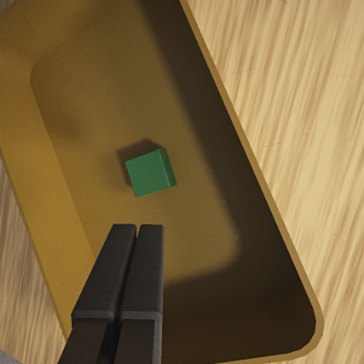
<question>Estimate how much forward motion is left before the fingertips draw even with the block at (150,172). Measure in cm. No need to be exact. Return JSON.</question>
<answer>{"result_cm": 10}</answer>
